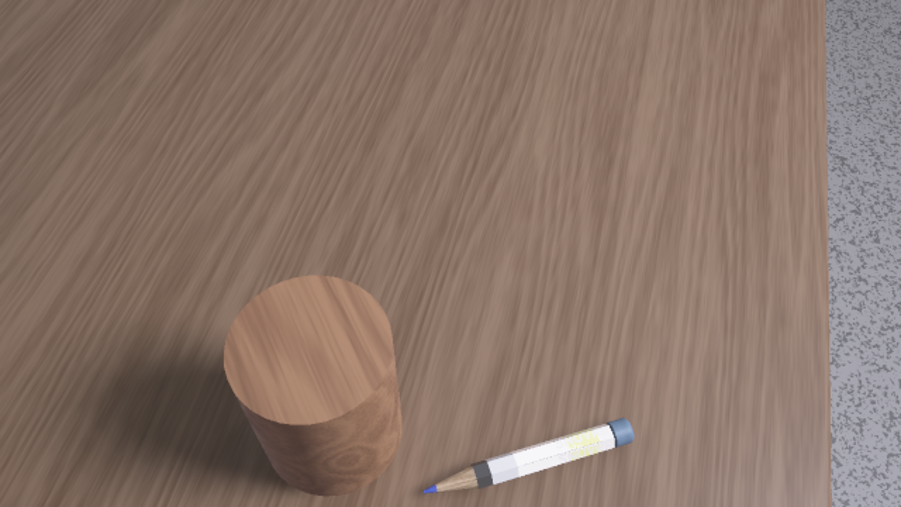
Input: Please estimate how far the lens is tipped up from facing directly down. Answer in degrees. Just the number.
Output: 35
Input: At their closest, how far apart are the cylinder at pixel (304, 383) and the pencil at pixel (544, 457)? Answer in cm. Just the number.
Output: 1.9
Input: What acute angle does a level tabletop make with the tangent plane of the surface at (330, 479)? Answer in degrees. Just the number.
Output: 90
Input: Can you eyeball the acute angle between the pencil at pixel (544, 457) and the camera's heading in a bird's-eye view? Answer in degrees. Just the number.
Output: 73
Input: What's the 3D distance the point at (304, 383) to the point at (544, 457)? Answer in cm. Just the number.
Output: 11.1
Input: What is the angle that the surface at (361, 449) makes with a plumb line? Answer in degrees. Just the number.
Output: 0
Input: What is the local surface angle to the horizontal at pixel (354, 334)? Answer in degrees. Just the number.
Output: 0
